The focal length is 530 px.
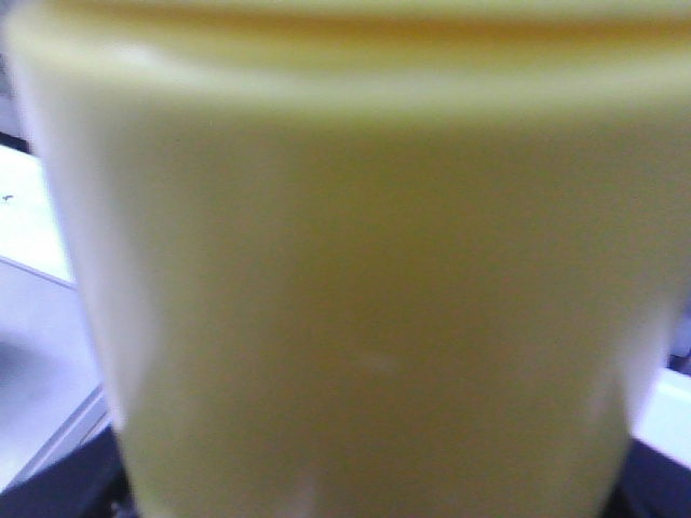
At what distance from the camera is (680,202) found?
0.207ft

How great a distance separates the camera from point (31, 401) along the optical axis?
27.1 centimetres

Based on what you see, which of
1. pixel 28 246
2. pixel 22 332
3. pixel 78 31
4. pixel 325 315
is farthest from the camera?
pixel 28 246

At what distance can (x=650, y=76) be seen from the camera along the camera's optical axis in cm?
6.9

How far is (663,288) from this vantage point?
7.5 cm

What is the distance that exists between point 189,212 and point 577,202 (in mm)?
40

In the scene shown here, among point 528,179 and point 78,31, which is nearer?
point 528,179

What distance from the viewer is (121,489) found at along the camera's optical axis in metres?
0.06

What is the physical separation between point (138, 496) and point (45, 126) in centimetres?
4.9

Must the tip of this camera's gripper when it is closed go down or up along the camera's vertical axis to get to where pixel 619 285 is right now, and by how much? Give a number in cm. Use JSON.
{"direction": "up", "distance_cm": 2.7}

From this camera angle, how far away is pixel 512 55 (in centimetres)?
6.9

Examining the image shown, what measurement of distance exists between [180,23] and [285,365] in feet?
0.18

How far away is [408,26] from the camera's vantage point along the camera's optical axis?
7.2 cm

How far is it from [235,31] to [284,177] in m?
0.03

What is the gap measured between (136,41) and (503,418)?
67 mm

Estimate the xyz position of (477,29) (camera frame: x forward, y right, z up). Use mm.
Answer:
(73, 18, 30)

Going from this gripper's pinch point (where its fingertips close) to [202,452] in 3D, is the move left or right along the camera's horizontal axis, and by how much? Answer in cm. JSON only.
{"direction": "left", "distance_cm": 2.3}

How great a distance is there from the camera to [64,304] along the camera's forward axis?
324mm

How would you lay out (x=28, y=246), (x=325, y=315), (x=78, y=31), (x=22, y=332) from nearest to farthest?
1. (x=325, y=315)
2. (x=78, y=31)
3. (x=22, y=332)
4. (x=28, y=246)

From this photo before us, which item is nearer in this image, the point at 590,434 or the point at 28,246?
the point at 590,434

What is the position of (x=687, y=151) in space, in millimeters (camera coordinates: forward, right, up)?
(62, 40, 11)

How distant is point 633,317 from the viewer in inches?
2.77

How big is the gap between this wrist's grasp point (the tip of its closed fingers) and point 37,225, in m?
0.41

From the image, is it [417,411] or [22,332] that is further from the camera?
[22,332]

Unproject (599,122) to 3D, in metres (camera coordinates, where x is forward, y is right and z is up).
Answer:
(0.061, 0.029, 0.014)

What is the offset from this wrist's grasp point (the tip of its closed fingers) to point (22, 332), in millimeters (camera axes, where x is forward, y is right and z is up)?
(186, -184, -17)
